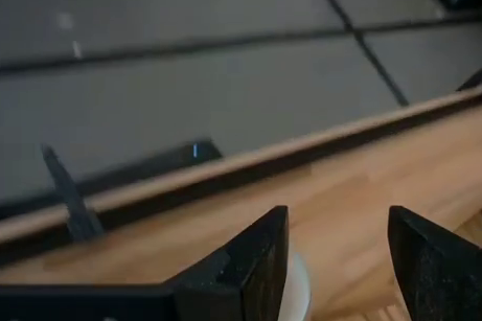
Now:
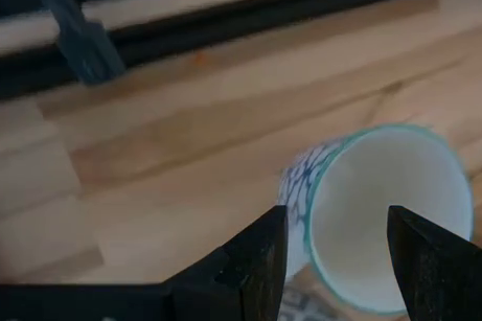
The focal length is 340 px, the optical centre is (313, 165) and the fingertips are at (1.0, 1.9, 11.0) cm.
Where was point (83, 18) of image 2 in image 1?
[83, 204]
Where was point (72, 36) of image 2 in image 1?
[76, 215]
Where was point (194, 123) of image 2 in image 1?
[147, 265]
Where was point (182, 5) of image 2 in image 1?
[145, 193]
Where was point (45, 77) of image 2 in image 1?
[49, 244]
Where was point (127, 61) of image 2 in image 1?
[105, 229]
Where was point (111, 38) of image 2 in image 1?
[97, 216]
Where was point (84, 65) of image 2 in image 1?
[79, 232]
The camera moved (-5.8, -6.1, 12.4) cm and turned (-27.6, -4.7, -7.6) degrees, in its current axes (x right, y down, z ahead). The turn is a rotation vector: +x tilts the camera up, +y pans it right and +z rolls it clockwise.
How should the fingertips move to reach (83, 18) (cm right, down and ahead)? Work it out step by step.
Same point in image 1: (83, 204)
Lens distortion: small
Without the rotation = (83, 204) rotated by (27.6, 4.7, 7.6) degrees = (113, 6)
Parallax in x = 113 - 83 = 30 px
Pixels from centre = 113 - 313 = -200 px
Depth = (focal length * move right - pixels from centre * move ahead) / parallax = (340 * (-5.8) - (-200) * 12.4) / 30 = (-1972 - (-2480)) / 30 = 508 / 30 = 16.9 cm
Right of the camera ~ -11.6 cm
Down from the camera ~ -7.5 cm
From the fingertips = (right, down, depth) - fingertips = (-11.6, -7.5, 16.9) - (1.0, 1.9, 11.0) = (-12.6, -9.4, 5.9) cm
Between the fingers? no
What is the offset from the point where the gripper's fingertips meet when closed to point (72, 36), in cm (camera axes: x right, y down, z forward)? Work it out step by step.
Same point in image 1: (76, 215)
Lens distortion: small, but the parallax is too slight for a reliable depth
Depth by eye ~ 17.3 cm
Right of the camera ~ -12.4 cm
Down from the camera ~ -6.7 cm
From the fingertips = (right, down, depth) - fingertips = (-12.4, -6.7, 17.3) - (1.0, 1.9, 11.0) = (-13.4, -8.6, 6.3) cm
Between the fingers? no
